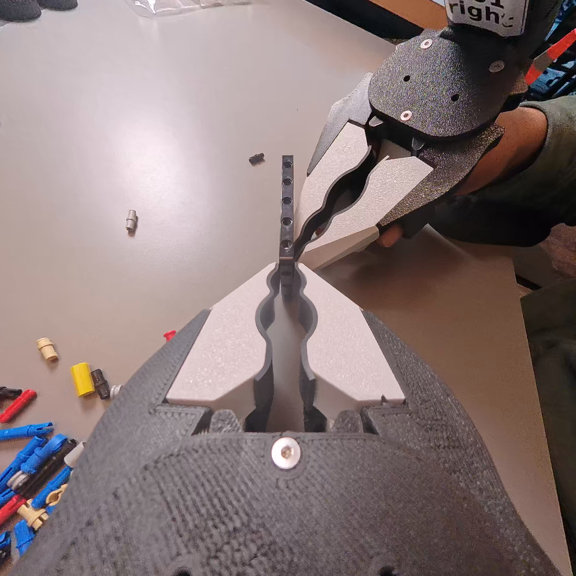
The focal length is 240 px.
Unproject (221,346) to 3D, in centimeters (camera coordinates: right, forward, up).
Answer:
(-2.2, 7.9, -1.9)

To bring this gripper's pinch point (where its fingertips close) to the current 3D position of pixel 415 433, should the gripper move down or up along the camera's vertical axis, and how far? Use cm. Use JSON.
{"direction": "down", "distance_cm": 4.9}

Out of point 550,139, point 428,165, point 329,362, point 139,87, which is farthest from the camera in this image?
point 139,87

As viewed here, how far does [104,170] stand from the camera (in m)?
0.189

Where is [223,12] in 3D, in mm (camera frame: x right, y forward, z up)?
(-91, 345, 393)

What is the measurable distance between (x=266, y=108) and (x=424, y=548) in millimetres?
344

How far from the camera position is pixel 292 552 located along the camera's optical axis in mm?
38

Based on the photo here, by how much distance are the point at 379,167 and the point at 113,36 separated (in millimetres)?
338

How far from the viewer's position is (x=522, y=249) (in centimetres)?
38.9

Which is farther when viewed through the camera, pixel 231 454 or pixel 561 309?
pixel 561 309

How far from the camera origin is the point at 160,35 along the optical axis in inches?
11.20

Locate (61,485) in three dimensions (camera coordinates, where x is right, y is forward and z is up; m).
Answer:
(-0.103, 0.110, -0.090)

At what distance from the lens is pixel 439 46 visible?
0.132 metres

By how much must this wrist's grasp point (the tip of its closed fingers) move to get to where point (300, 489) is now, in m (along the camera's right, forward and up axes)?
(0.002, -0.108, -0.052)

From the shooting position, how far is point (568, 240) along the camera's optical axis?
177.0cm

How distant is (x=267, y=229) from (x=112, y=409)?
0.166m

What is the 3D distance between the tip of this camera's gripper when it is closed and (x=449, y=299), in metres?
0.164

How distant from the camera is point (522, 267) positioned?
37.6 cm

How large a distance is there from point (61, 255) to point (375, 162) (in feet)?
0.708

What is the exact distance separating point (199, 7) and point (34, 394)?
1.599ft

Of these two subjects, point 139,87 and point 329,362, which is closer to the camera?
point 329,362

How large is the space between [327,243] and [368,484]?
0.393 ft

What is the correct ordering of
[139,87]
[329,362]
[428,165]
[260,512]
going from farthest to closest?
[139,87], [428,165], [329,362], [260,512]

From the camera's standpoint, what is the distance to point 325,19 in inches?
16.69

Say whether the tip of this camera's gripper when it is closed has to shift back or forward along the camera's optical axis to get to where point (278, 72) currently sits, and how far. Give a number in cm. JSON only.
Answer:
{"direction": "forward", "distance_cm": 16.1}

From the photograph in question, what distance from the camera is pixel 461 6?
0.380 ft

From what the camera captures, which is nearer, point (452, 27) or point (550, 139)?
point (452, 27)
